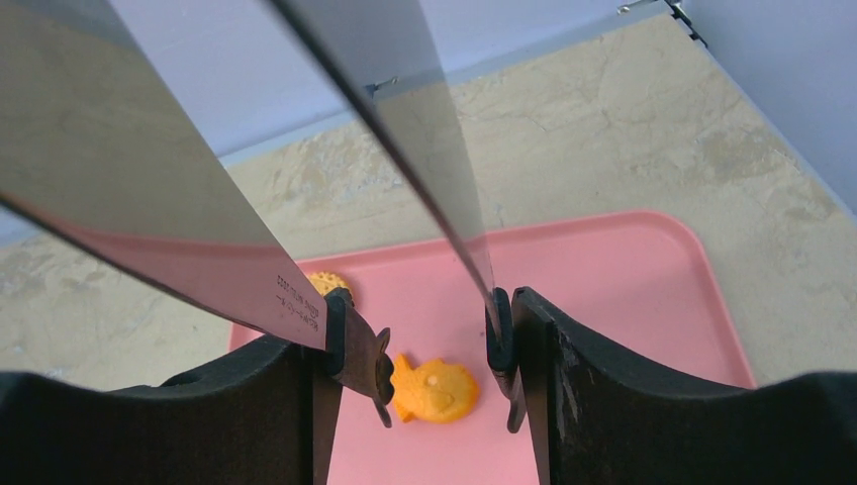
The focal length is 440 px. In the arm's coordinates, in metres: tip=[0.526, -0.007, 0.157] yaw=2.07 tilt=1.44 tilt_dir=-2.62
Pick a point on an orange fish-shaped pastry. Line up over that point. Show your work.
Orange fish-shaped pastry: at (435, 389)
Spot straight below the gripper: (478, 381)
Gap right in the image ~ -0.024 m
Gap up in the image ~ -0.004 m
Image right, in the arm's axes = (cos(yaw), sin(yaw)) = (cos(2.07), sin(2.07)) = (-0.479, 0.878)
Image up, in the arm's axes = (-sin(yaw), cos(yaw)) = (-0.878, -0.479)
Move = gap right * image right + gap up * image up = -0.024 * (-0.479, 0.878) + (-0.004) * (-0.878, -0.479) = (0.015, -0.019) m
Goal = tip + move = (0.526, -0.007) + (0.015, -0.019) = (0.541, -0.026) m
Distance to move = sqrt(0.015**2 + (-0.019)**2) = 0.024 m
Lined up before the move (within 0.02 m)? 0.024 >= 0.02, so no
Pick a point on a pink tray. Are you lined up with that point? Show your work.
Pink tray: at (628, 274)
Spot straight below the gripper: (478, 381)
Gap right in the image ~ 0.096 m
Gap up in the image ~ 0.061 m
Image right, in the arm's axes = (cos(yaw), sin(yaw)) = (cos(2.07), sin(2.07)) = (-0.479, 0.878)
Image up, in the arm's axes = (-sin(yaw), cos(yaw)) = (-0.878, -0.479)
Move = gap right * image right + gap up * image up = 0.096 * (-0.479, 0.878) + 0.061 * (-0.878, -0.479) = (-0.100, 0.055) m
Goal = tip + move = (0.526, -0.007) + (-0.100, 0.055) = (0.426, 0.048) m
Distance to move = sqrt((-0.100)**2 + 0.055**2) = 0.114 m
Lined up (within 0.02 m)? 0.114 >= 0.02, so no
